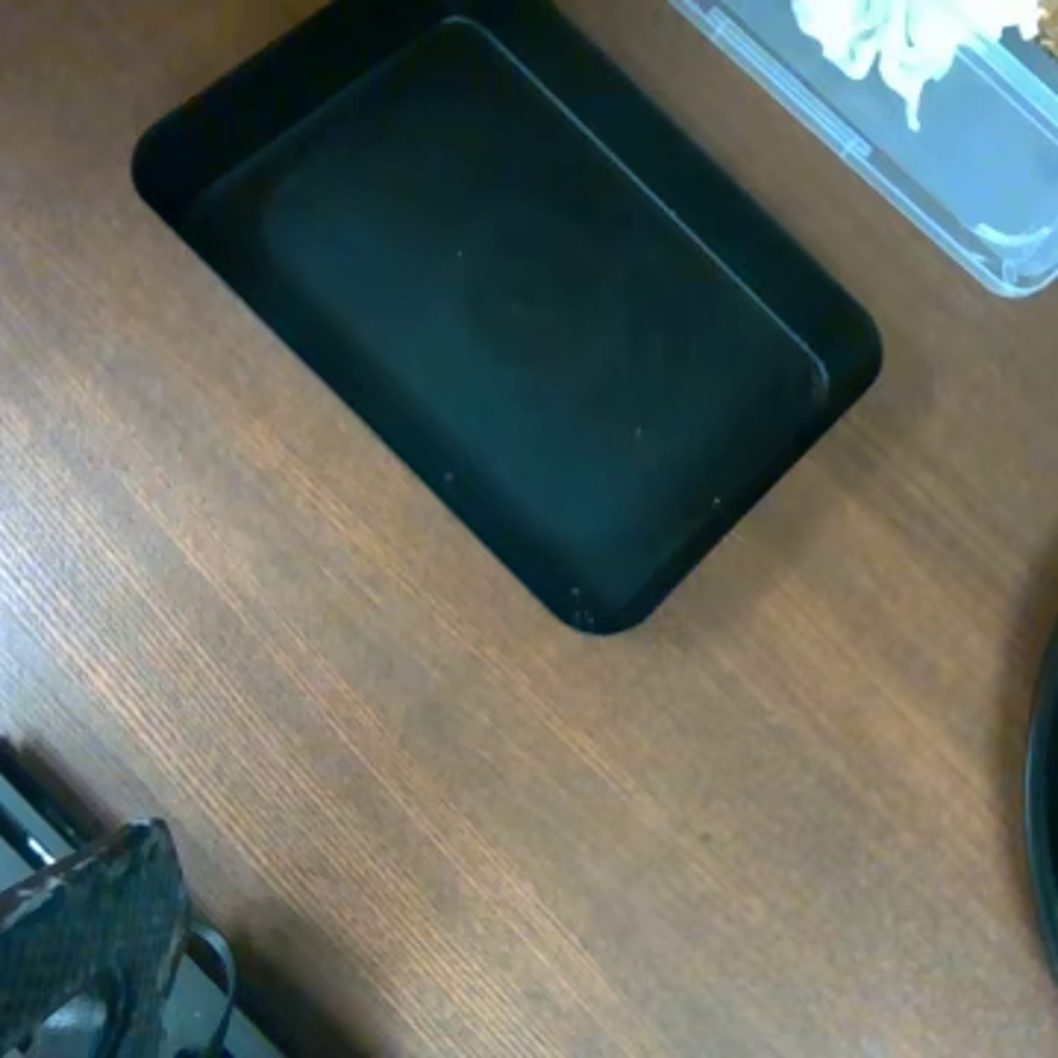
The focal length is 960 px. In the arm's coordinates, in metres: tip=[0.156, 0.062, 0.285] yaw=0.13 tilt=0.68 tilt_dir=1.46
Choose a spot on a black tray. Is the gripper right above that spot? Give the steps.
Black tray: pixel (551, 304)
Spot straight below the gripper: (509, 761)
Error right in the image: about 0.010 m
Error up in the image: about 0.198 m
Image right, in the arm's axes = (cos(yaw), sin(yaw)) = (cos(0.13), sin(0.13)) = (0.992, 0.130)
Image up, in the arm's axes = (-sin(yaw), cos(yaw)) = (-0.130, 0.992)
Move = error right * image right + error up * image up = 0.010 * (0.992, 0.130) + 0.198 * (-0.130, 0.992) = (-0.016, 0.198) m
New position = tip + move = (0.156, 0.062) + (-0.016, 0.198) = (0.140, 0.260) m
Distance to move = sqrt((-0.016)^2 + 0.198^2) = 0.199 m
Lined up (within 0.02 m)? 0.199 >= 0.02, so no
